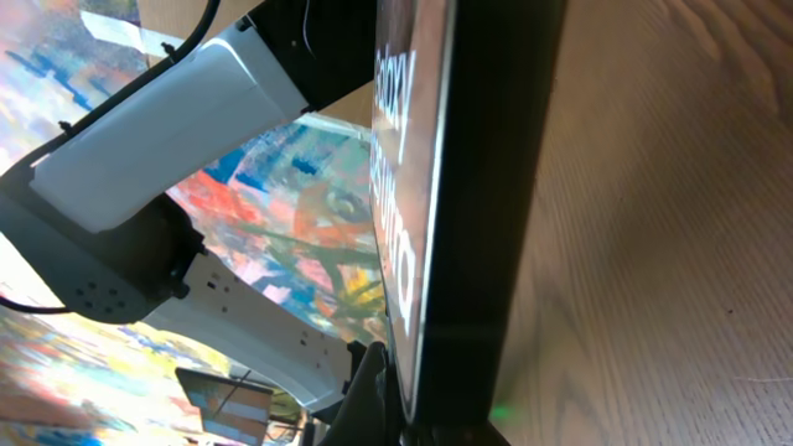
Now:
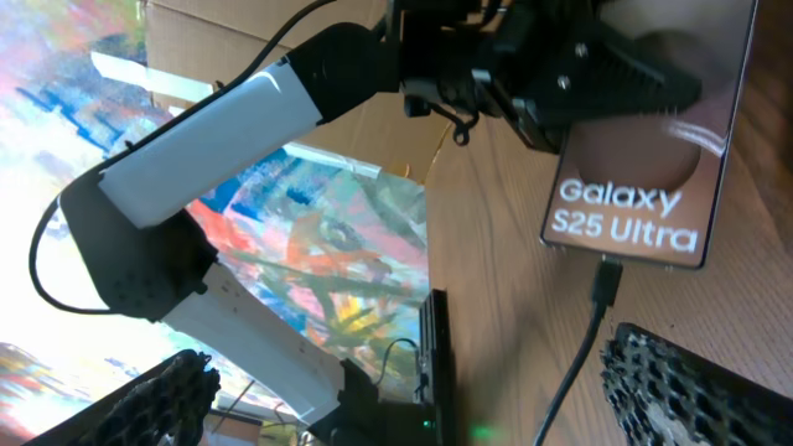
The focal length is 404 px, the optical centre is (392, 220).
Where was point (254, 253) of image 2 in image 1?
[261, 224]
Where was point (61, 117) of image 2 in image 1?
[55, 82]
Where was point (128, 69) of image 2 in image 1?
[120, 30]
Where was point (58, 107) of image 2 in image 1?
[51, 72]
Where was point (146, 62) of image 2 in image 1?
[139, 22]
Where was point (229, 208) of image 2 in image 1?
[234, 178]
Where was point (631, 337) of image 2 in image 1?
on the gripper
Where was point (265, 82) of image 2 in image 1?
moved
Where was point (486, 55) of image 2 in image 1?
moved
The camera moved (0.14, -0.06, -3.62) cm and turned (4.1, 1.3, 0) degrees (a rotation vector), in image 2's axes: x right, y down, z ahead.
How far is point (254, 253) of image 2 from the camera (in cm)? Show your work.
Match in image 1: (261, 224)
Lens distortion: small
With the camera's turn undone = (261, 224) rotated by (-4.1, -1.3, 0) degrees = (250, 253)
Shift in x = 250 - 254 = -4 px, too small to triangulate
Depth by eye ~ 112.7 cm
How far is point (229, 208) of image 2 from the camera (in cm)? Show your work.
Match in image 1: (234, 178)
Lens distortion: small
With the camera's turn undone = (234, 178) rotated by (-4.1, -1.3, 0) degrees = (224, 207)
Shift in x = 224 - 229 = -5 px, too small to triangulate
Depth by eye ~ 102.0 cm
